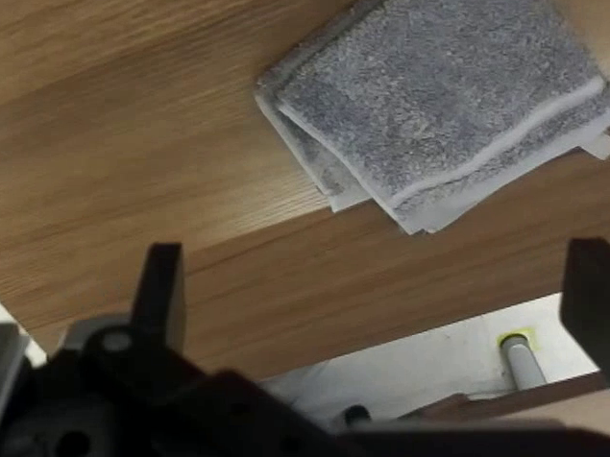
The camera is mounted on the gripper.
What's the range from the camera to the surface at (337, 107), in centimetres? 46.1 centimetres
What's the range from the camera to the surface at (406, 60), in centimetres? 44.6 centimetres
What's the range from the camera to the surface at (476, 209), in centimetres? 55.6 centimetres
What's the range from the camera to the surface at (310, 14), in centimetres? 44.3 centimetres
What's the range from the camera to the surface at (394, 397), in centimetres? 206.3 centimetres
